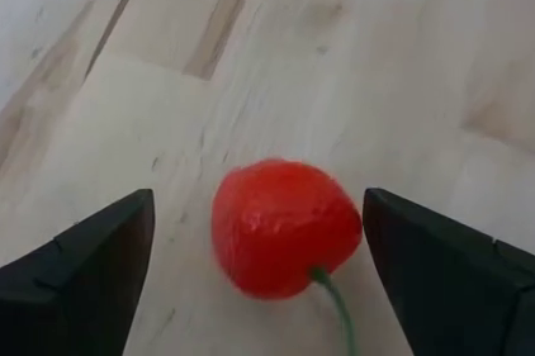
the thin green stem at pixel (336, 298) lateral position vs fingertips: right by 0.022 meters
